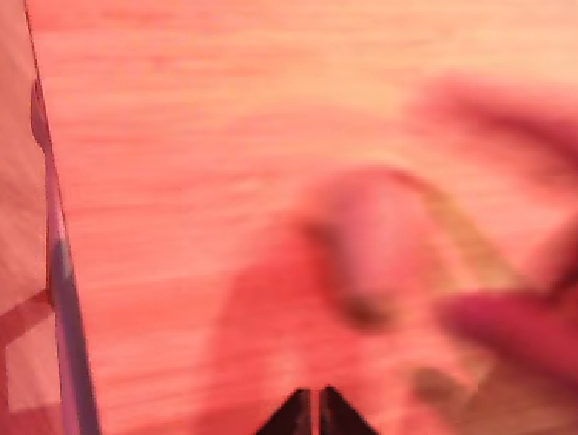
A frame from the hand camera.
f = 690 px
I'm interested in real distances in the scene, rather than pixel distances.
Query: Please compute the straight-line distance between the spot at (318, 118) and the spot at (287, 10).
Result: roughly 0.053 m
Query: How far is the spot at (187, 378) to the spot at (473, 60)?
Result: roughly 0.188 m
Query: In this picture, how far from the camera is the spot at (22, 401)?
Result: roughly 0.848 m
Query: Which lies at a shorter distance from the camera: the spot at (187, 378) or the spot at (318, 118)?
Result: the spot at (187, 378)
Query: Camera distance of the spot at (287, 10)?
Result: roughly 0.283 m
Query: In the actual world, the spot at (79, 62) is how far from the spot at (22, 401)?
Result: roughly 0.719 m
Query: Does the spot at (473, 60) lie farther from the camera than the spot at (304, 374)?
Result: yep
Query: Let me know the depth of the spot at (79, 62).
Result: roughly 0.239 m
